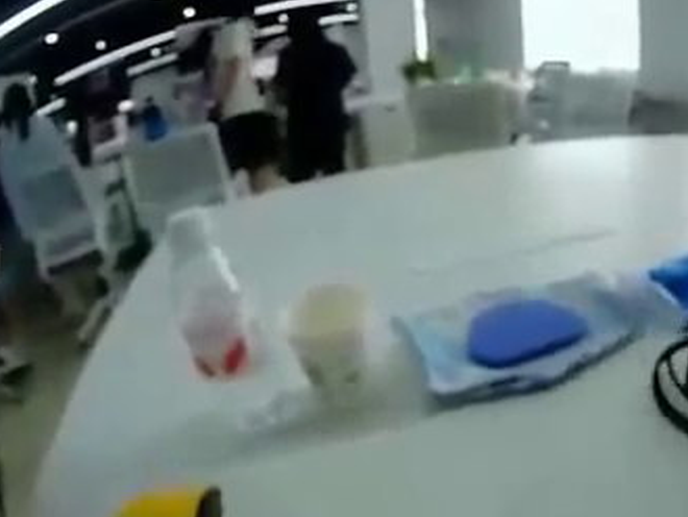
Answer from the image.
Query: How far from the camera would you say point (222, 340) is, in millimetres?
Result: 293 mm
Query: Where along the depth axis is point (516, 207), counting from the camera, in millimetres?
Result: 669 mm
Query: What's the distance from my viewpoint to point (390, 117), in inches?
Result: 114.0 in
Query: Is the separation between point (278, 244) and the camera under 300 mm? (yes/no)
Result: no
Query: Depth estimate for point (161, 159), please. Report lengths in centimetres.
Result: 216.8 cm
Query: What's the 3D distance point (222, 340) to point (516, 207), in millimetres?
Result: 537 mm
